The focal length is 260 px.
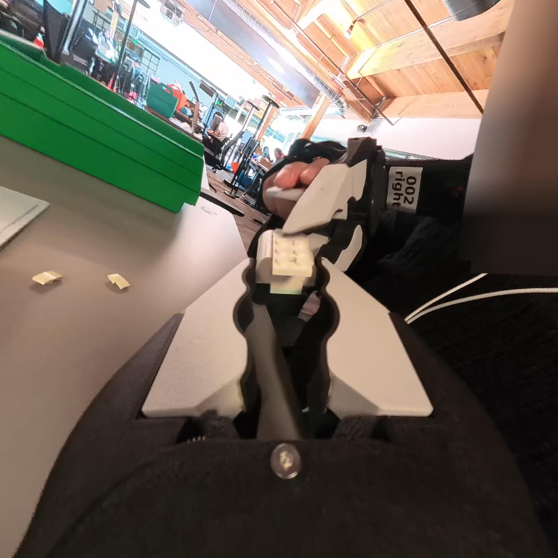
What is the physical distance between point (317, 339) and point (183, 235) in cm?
26.6

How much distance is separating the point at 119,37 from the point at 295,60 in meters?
3.15

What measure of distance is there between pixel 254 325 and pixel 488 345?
0.21 m

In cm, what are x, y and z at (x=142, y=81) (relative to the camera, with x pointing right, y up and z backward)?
(-245.5, 357.2, -488.9)

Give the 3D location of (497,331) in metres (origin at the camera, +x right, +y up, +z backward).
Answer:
(0.133, -0.032, -0.149)

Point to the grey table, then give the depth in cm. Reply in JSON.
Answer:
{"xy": [83, 278], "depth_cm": 21.7}

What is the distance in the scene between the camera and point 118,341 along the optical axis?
18.3 centimetres

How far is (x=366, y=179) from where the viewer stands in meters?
0.20

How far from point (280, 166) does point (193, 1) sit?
659.0cm

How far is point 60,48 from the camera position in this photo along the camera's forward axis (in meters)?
1.32

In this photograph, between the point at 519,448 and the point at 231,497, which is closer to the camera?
the point at 231,497

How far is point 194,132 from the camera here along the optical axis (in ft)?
12.32

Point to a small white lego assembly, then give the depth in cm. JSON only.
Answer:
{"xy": [286, 260], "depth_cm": 12.3}

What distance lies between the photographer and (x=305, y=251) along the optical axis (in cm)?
12.9

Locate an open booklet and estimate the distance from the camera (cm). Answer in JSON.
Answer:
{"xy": [7, 218], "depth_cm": 22.4}

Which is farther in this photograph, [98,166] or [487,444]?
[98,166]

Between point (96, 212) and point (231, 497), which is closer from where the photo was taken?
point (231, 497)

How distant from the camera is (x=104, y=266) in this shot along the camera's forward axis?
0.24 metres

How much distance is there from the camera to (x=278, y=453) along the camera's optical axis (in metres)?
0.05

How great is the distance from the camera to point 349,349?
78 mm
